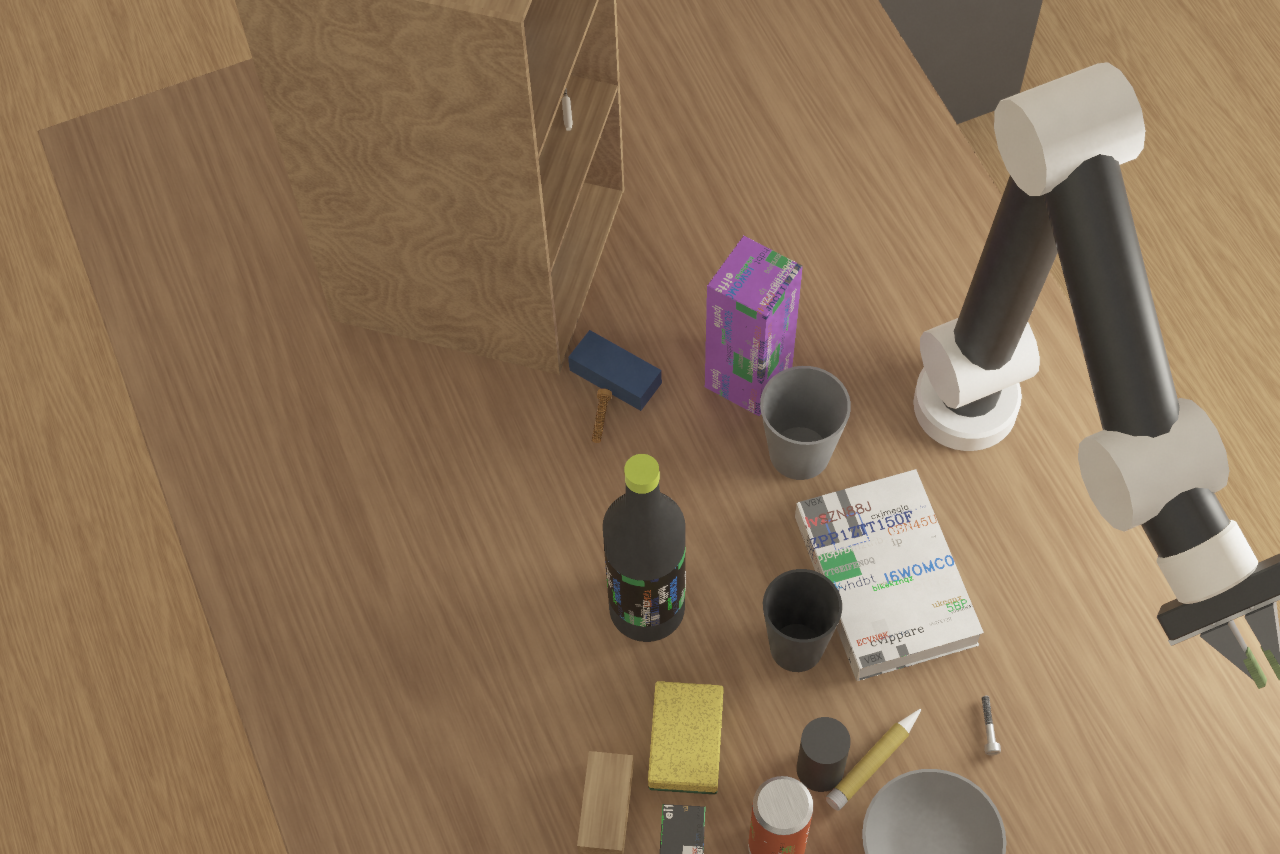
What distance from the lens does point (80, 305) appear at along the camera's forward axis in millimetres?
2912

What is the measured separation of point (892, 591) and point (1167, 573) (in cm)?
37.1

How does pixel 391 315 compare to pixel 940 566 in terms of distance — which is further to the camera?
pixel 391 315

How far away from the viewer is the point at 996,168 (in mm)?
3001

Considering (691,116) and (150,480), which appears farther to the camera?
(150,480)

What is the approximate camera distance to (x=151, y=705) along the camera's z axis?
2606mm

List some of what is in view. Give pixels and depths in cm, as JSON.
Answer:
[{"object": "marker", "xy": [871, 762], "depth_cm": 182.4}, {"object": "block", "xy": [605, 803], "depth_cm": 179.4}]

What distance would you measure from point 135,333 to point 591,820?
0.747 metres

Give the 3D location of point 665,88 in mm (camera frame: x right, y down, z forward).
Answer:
(30, -392, 2230)

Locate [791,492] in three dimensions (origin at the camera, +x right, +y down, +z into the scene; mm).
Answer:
(156, 67, 1980)

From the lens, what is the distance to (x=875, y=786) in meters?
1.831

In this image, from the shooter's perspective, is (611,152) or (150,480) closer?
(611,152)

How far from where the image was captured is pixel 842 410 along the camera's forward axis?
193.1 cm

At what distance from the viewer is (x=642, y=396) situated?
200.7cm

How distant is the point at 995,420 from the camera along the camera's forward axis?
6.482 ft

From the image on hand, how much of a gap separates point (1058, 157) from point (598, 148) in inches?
27.56

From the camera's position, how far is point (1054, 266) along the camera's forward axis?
2913 mm

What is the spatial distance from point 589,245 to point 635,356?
165 mm
